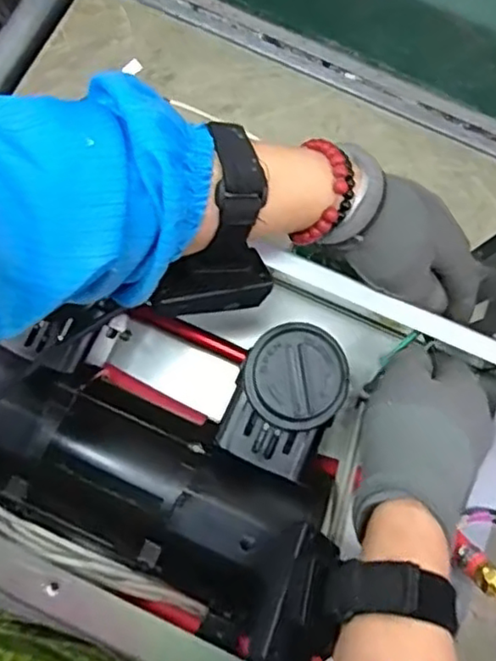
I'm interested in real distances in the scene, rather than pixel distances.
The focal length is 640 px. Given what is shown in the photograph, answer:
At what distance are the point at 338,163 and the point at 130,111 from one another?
11.9 cm

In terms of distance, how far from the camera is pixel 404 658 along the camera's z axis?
11.93 inches

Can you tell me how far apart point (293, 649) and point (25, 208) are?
0.811ft

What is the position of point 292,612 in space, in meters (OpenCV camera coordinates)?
(0.024, 0.139, 0.356)

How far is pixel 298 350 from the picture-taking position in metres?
0.396

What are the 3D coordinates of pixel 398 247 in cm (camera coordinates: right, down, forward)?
(8.9, -5.0, 36.6)

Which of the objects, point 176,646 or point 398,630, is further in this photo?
point 176,646

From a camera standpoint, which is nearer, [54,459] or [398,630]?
[398,630]

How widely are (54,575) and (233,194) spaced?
247 mm

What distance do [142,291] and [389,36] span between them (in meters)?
0.534

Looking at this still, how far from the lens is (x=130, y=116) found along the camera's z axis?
0.920 ft

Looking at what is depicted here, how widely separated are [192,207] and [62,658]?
0.307 meters

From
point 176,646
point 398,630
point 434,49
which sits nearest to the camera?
point 398,630

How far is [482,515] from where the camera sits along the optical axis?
0.400m

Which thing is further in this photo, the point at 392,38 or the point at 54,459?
the point at 392,38

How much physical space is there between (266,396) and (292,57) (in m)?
0.473

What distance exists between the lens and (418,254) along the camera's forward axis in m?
0.373

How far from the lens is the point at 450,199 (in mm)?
685

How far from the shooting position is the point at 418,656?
30.4 cm

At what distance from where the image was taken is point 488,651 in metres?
0.641

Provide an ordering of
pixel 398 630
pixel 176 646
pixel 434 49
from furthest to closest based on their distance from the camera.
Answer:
pixel 434 49
pixel 176 646
pixel 398 630

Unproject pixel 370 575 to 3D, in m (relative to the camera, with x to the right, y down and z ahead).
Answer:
(0.059, 0.113, 0.327)

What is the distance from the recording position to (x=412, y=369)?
15.57 inches
